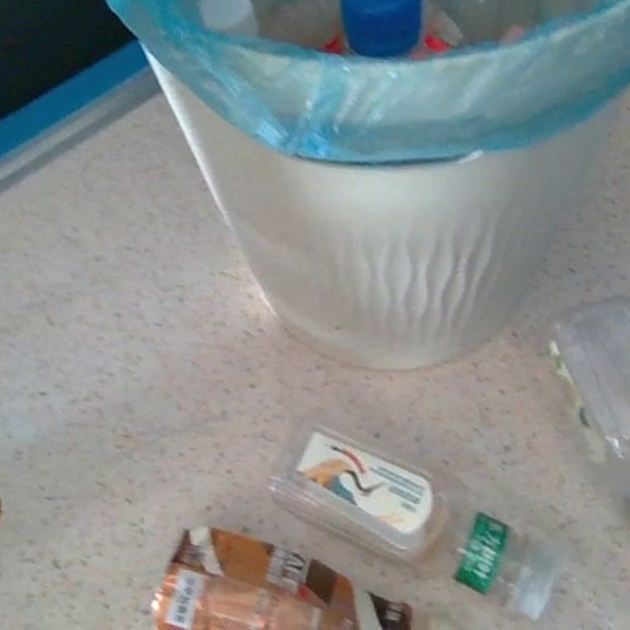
Input: Does the distance from the fingertips to the green-capped bottle at (387, 506), in a straight line, come to more than 20 cm?
Output: Yes.
Input: If the robot moves its gripper to the right, does the gripper move away from the brown-labelled bottle at (254, 597)?
Output: Yes.
